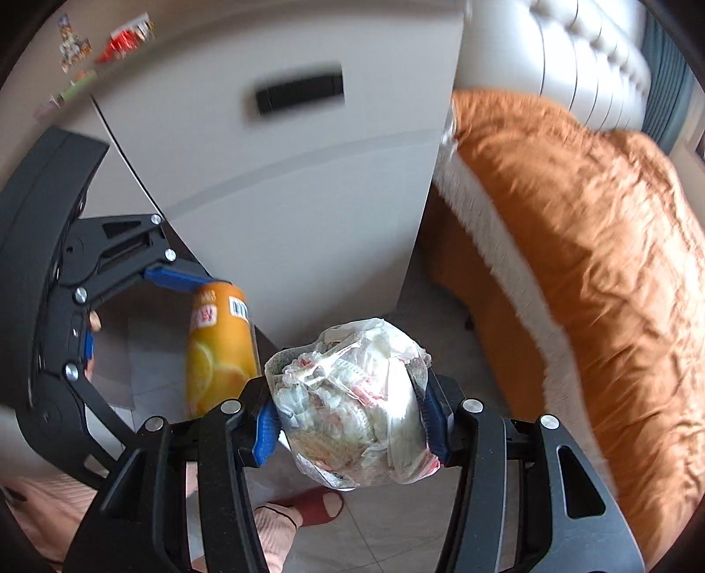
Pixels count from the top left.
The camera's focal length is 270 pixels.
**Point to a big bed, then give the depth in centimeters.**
[573, 247], 32.2 cm

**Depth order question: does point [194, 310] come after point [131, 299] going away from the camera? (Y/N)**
N

